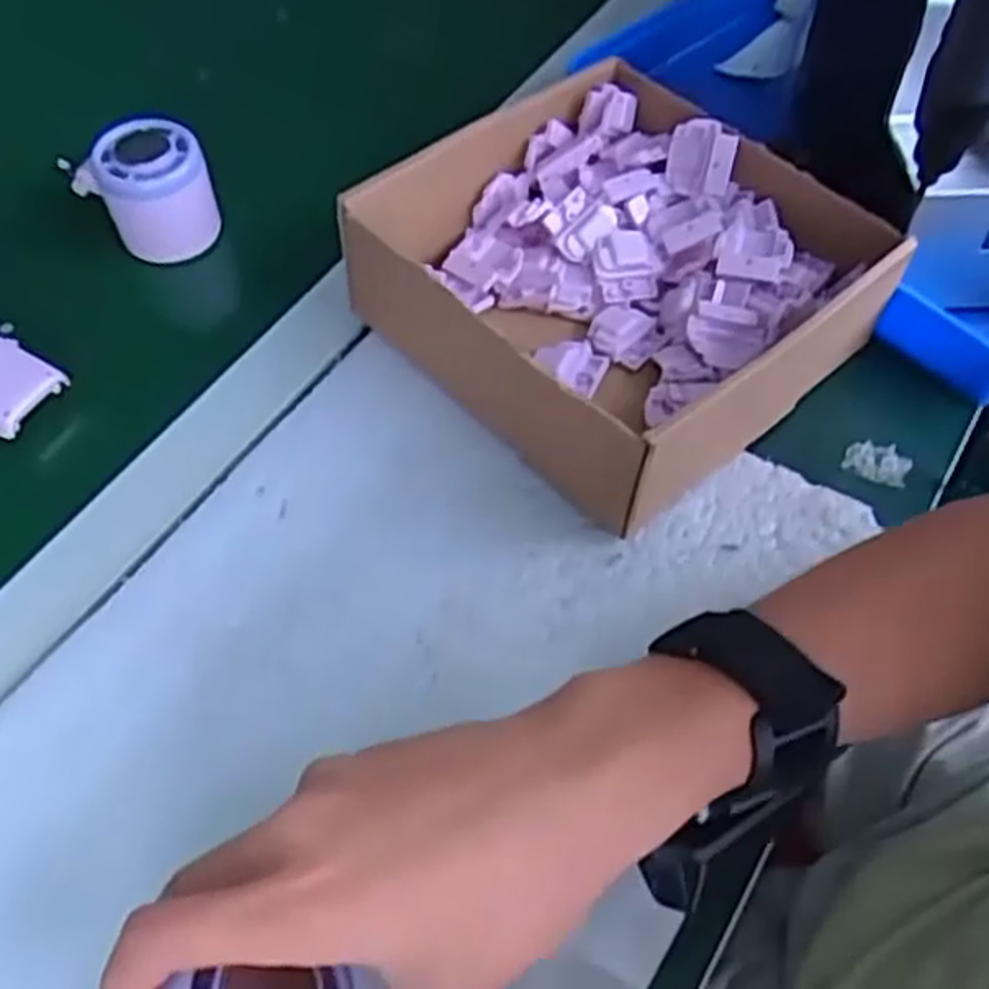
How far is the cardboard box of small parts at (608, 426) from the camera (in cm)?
51.1
